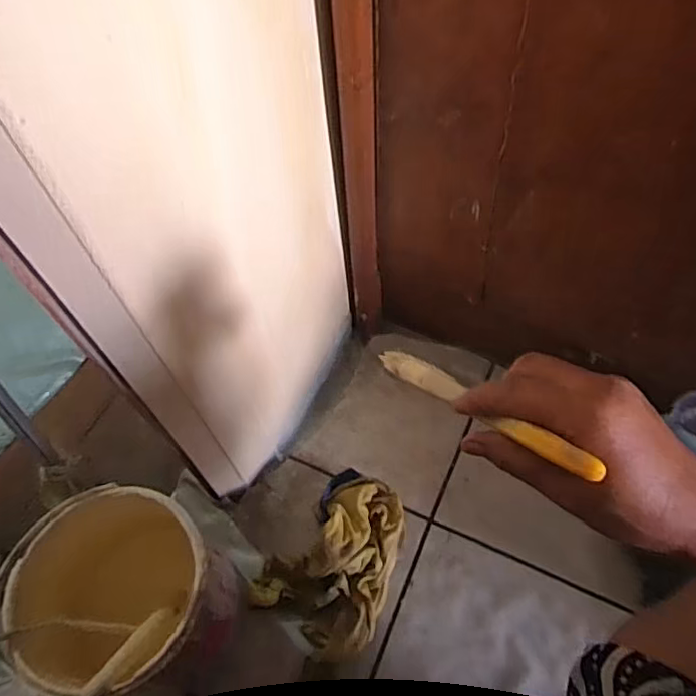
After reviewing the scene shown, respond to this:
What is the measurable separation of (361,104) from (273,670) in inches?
23.62

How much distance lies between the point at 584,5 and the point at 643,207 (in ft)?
0.567

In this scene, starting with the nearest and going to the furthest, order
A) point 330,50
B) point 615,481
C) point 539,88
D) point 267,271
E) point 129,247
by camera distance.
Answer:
point 615,481 < point 129,247 < point 539,88 < point 330,50 < point 267,271

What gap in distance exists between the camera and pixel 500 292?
0.676 m

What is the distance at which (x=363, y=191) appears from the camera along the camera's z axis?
637 millimetres

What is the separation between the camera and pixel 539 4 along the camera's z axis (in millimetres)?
404

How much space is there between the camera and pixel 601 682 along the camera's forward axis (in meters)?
0.402

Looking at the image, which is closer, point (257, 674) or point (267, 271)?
point (267, 271)

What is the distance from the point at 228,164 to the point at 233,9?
3.94 inches

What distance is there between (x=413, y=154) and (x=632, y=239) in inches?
8.44

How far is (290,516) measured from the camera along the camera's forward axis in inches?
29.21

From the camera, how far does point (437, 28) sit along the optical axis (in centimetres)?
46.0

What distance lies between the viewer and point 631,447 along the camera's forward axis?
0.940ft

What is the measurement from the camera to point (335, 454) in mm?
787

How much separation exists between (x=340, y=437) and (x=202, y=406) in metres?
0.290

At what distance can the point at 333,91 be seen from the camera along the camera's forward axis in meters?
0.540

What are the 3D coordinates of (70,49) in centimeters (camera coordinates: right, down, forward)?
(-12.9, -13.9, 27.5)

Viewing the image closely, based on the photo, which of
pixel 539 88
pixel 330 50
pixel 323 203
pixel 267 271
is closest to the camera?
pixel 539 88

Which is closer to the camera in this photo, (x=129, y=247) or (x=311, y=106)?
(x=129, y=247)

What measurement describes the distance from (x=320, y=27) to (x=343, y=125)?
0.316 feet

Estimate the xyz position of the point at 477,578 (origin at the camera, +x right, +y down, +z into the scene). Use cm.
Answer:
(15.2, 26.9, 69.2)

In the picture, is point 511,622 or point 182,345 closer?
point 182,345

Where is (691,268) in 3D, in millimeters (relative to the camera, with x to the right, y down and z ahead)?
(299, -69, 514)
